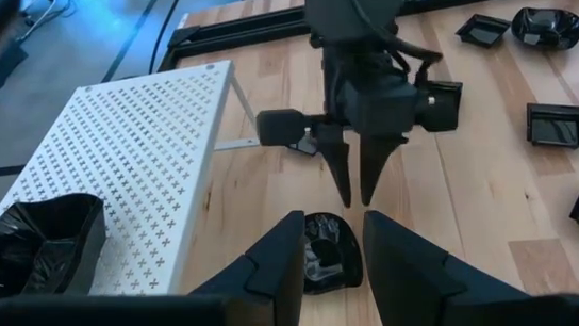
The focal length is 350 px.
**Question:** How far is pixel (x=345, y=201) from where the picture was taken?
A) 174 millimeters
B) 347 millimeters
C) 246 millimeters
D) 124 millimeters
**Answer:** B

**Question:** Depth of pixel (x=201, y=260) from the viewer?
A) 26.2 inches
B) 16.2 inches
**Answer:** B

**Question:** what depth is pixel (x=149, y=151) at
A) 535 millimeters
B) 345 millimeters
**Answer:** B

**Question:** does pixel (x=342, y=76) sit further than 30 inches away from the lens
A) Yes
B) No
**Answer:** B

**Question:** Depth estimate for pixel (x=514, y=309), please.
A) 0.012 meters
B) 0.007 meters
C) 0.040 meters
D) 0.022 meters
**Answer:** C

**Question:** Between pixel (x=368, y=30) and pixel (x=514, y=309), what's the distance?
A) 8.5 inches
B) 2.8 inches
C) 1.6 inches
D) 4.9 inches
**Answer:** A

